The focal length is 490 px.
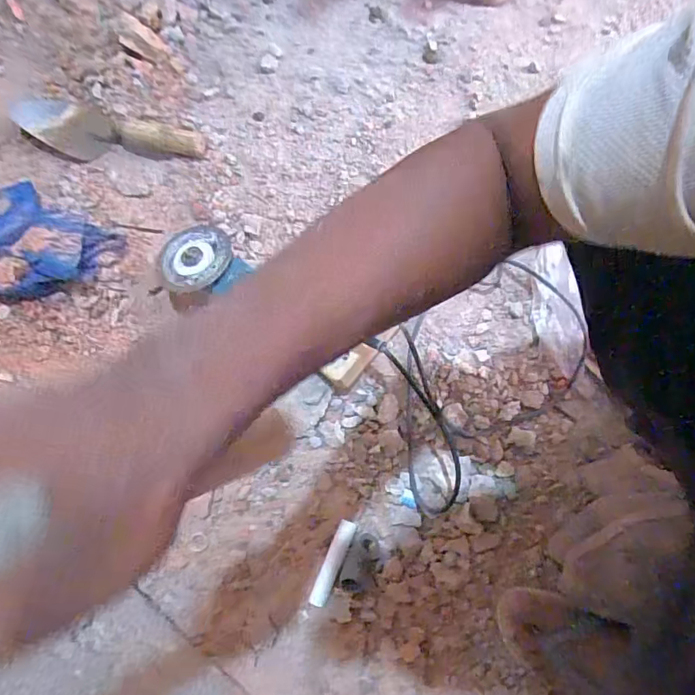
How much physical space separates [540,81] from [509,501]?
2.064ft

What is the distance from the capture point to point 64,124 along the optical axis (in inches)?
32.88

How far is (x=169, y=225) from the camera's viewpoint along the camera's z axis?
78.9 cm

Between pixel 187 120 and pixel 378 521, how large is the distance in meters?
0.69

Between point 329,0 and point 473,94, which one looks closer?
point 473,94

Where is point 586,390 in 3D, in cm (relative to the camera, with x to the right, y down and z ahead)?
(33.2, 5.9, 63.9)

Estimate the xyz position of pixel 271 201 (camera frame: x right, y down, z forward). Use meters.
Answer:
(-0.111, -0.223, 0.771)

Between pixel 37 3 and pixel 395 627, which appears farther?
pixel 37 3

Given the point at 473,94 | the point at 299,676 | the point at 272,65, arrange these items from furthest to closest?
the point at 272,65
the point at 473,94
the point at 299,676

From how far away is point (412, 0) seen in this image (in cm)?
80.0

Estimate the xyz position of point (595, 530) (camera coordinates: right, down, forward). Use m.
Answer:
(0.298, 0.219, 0.550)

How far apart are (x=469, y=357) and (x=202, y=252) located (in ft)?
1.28

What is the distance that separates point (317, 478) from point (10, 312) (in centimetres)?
49.9

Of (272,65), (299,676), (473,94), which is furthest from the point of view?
(272,65)

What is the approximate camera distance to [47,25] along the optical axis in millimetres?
905

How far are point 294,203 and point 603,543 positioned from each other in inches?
24.56

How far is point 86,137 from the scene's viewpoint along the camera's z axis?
2.744 feet

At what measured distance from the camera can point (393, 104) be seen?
77.2 centimetres

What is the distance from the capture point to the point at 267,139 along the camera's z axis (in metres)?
0.80

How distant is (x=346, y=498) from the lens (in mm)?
651

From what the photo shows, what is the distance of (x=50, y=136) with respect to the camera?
828 mm

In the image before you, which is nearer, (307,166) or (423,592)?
(423,592)

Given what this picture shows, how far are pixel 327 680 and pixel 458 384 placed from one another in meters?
0.40
